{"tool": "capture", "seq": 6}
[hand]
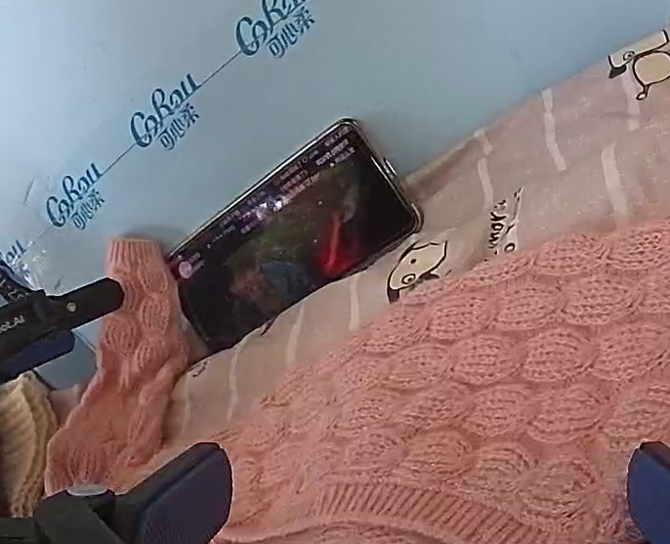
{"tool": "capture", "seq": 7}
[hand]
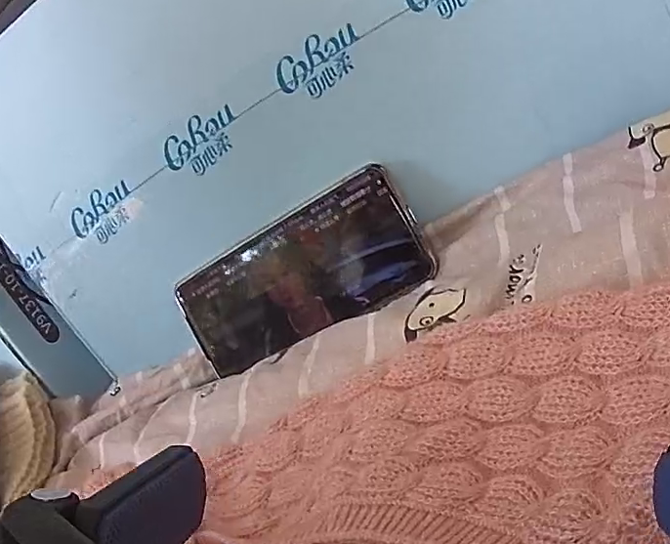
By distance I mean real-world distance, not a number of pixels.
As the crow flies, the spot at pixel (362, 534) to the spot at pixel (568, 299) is 112 mm.
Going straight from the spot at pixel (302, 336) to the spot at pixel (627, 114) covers 233 mm.
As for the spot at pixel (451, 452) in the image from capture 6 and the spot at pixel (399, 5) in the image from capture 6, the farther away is the spot at pixel (399, 5) in the image from capture 6.
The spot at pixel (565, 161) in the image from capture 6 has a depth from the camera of 331 mm.
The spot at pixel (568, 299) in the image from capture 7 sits 256 mm from the camera.
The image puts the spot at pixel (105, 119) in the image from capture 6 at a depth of 419 mm.
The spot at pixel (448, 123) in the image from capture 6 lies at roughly 400 mm from the camera.
